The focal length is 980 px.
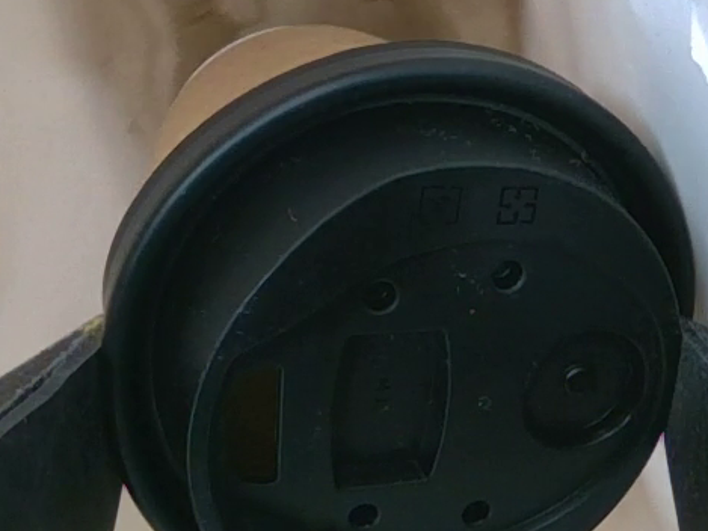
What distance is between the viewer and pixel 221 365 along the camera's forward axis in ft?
0.384

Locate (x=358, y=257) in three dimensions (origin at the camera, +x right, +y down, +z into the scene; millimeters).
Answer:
(1, -1, 117)

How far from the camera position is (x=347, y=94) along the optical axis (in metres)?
0.124

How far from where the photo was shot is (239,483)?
126mm

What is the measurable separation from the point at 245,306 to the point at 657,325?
57 mm

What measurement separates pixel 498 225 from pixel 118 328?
5.1cm

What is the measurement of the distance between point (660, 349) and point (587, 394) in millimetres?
12

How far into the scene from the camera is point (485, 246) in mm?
121

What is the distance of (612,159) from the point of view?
136 millimetres

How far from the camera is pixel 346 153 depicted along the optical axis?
0.397 feet

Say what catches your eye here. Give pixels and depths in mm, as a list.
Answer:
- takeout coffee [403, 287]: 121 mm

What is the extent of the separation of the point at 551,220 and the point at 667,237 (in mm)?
29

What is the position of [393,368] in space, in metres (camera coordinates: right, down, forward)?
(0.005, 0.013, 0.126)

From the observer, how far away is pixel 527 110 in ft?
0.429

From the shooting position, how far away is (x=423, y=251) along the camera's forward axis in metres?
0.119
